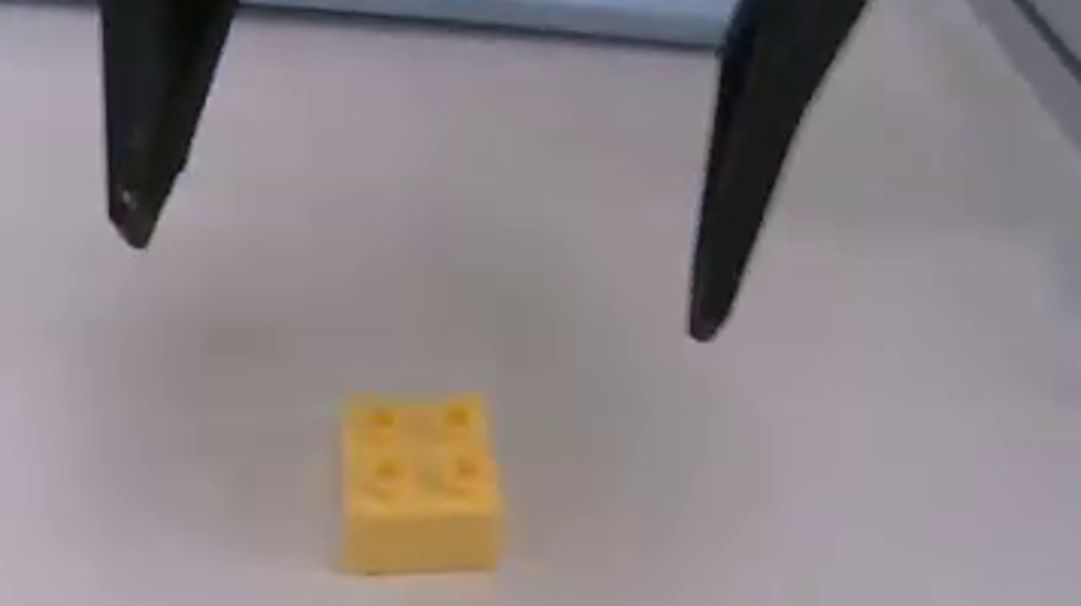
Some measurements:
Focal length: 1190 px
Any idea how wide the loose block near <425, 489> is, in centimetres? 3.4cm.
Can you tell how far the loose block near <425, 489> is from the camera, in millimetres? 247mm.
